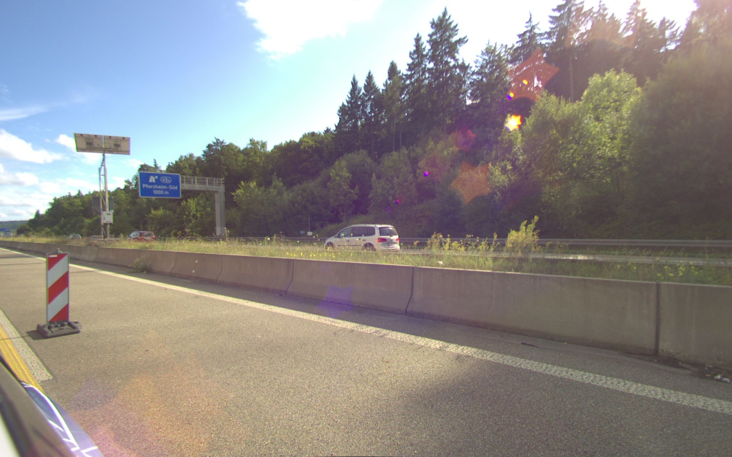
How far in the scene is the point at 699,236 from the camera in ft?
66.7

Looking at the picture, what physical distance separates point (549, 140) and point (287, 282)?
2202cm

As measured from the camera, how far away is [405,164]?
38882 millimetres

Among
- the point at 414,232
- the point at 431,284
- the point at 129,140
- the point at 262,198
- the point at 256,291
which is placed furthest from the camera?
the point at 262,198

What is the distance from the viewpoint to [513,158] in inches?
1214

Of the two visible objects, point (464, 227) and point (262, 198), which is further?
point (262, 198)

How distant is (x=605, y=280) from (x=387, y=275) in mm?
3530

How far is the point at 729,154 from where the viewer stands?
18.5 metres

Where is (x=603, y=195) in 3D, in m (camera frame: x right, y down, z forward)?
(15.62, -1.95, 24.42)

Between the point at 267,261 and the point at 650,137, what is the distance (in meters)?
21.8

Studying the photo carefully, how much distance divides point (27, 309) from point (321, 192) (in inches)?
1579

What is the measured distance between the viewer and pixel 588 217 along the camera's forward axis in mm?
25564

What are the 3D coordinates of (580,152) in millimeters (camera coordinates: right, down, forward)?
(16188, -5388, 28013)

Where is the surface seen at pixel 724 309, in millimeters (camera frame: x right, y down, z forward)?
(3897, 856, 4066)

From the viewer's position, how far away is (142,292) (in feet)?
32.2

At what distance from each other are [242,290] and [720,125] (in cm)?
2461

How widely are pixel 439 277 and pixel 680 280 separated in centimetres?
313

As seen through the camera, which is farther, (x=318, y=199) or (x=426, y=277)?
(x=318, y=199)

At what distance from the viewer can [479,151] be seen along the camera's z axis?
4097 centimetres

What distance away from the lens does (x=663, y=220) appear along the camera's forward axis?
71.0 ft

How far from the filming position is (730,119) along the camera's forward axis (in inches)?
778

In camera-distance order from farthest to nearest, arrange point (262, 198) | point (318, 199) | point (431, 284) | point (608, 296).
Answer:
point (262, 198), point (318, 199), point (431, 284), point (608, 296)

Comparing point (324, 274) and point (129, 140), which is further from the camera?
point (129, 140)
